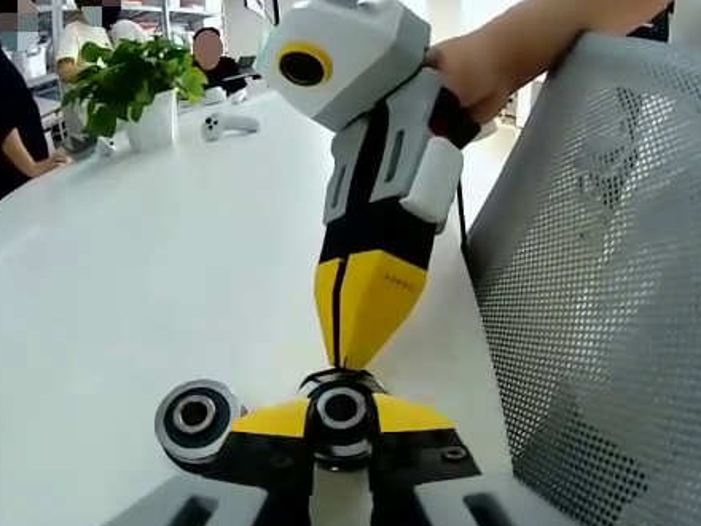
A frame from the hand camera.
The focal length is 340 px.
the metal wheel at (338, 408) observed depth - 12.7 cm.
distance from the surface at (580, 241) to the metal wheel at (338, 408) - 15.2 cm.
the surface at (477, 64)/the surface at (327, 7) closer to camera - The surface at (327, 7).
